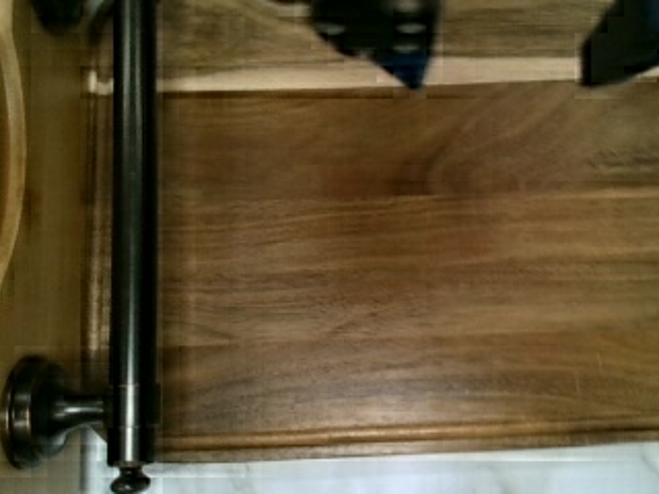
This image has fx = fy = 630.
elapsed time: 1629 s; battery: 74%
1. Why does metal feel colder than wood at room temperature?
Metal conducts heat away from your skin faster than wood does.
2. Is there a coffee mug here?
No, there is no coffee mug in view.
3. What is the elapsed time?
1629 s
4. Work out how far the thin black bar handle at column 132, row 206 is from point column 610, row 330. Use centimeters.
The distance is about 27 cm.
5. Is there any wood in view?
Yes, there is.
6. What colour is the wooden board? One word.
Brown
